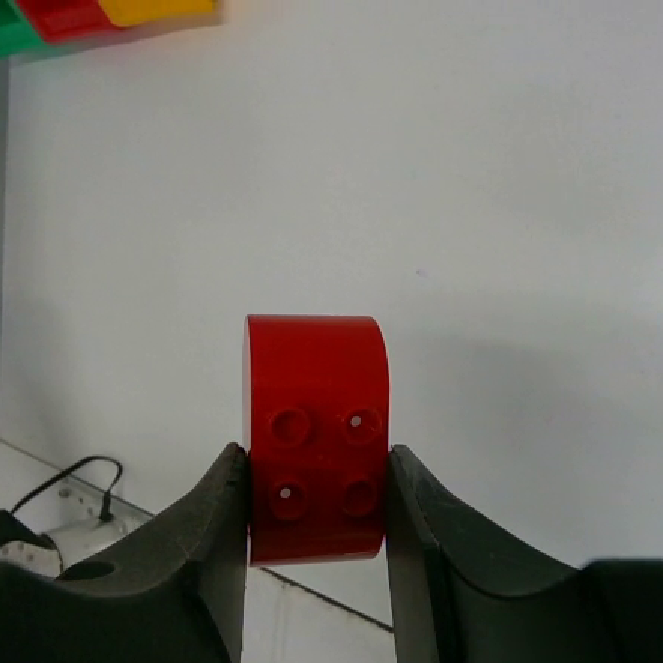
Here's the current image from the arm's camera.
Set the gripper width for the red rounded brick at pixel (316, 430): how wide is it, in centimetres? 3.1 cm
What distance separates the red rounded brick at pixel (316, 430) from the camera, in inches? 5.2 in
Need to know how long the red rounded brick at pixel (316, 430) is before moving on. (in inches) 2.3 in
